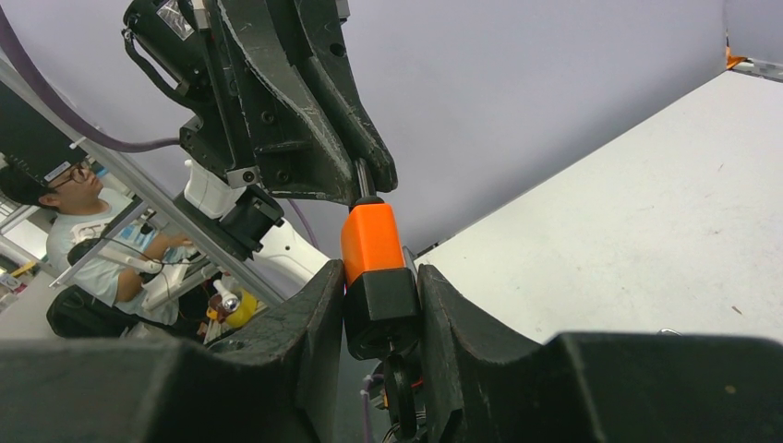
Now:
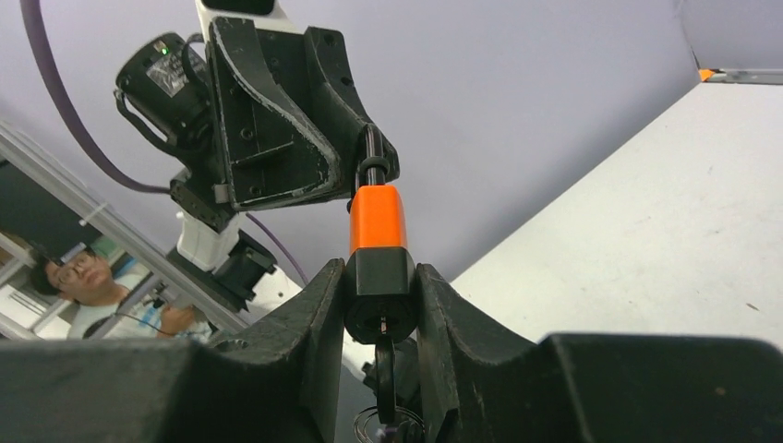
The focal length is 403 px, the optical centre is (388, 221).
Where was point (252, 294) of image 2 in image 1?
[259, 246]
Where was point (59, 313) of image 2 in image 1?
[28, 216]
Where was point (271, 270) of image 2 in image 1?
[279, 223]
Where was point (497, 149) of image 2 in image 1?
[512, 115]
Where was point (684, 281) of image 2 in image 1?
[677, 276]
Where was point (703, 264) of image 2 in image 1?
[697, 262]
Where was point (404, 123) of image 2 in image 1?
[424, 76]
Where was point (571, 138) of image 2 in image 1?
[586, 112]
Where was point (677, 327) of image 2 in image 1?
[663, 318]
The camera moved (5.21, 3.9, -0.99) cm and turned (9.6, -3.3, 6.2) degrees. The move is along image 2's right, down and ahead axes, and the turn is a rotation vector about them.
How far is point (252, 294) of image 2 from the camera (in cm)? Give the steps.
In image 1: (259, 246)
Lens distortion: small
Corrected for the turn = (259, 246) rotated by (-9.6, 3.3, -6.2) degrees = (288, 327)
Shift in x = 288 - 252 = 36 px
Pixels from centre = 288 - 388 = -100 px
Depth = (focal length · move right - pixels from centre · move ahead) / shift = (403 · 5.21 - (-100) · (-0.99)) / 36 = (2099.63 - 99) / 36 = 2000.63 / 36 = 55.6 cm
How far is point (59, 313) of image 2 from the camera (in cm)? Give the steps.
In image 1: (28, 216)
Lens distortion: small
Corrected for the turn = (28, 216) rotated by (-9.6, 3.3, -6.2) degrees = (66, 319)
Shift in x = 66 - 59 = 7 px, too small to triangulate
Depth by eye ≈ 233.8 cm
